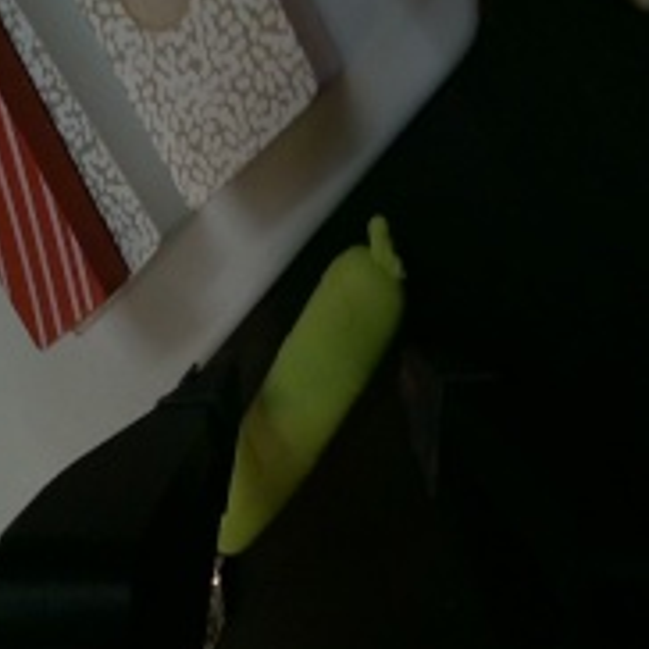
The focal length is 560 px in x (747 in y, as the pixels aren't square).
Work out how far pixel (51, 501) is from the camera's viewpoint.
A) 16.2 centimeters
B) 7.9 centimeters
B
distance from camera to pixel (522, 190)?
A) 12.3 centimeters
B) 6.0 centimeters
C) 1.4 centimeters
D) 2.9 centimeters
A
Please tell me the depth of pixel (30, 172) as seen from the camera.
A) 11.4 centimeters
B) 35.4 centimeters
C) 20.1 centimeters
A
